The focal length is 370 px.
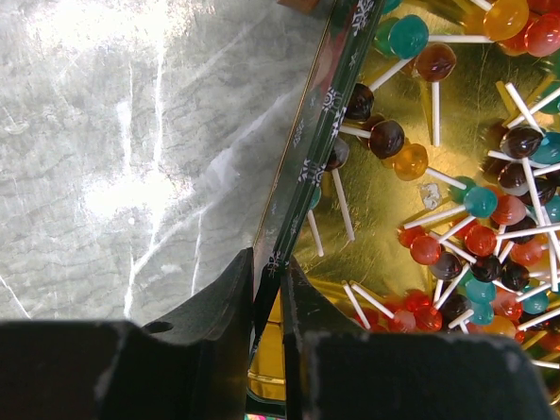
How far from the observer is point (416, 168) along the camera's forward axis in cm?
15.3

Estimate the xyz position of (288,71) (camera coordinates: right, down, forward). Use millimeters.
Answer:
(3, -55, 147)

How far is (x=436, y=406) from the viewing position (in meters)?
0.029

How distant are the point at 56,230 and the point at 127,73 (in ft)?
0.250

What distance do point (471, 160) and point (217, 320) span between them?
14.0 cm

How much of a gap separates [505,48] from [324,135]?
0.095m

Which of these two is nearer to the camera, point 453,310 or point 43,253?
point 43,253

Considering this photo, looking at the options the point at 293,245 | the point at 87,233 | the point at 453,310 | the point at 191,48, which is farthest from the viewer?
the point at 453,310

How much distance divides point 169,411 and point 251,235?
0.410ft

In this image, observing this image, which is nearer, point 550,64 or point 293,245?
point 293,245

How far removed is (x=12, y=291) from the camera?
0.560 ft

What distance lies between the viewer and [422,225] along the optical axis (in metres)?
0.176

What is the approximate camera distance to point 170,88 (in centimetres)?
14.5

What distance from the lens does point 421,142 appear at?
0.525ft

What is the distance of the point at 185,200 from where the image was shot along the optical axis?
0.164m

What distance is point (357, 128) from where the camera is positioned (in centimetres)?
15.0

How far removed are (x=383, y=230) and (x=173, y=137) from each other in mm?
104

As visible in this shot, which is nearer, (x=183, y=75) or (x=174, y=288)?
(x=183, y=75)

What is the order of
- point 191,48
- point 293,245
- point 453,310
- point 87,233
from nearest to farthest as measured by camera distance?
1. point 293,245
2. point 191,48
3. point 87,233
4. point 453,310

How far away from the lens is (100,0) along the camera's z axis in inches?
5.13

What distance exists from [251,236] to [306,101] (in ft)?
0.221

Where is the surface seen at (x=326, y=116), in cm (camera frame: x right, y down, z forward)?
(1.3, -2.6, 10.5)

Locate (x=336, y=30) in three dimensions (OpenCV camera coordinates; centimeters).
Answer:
(1.8, -5.8, 11.9)
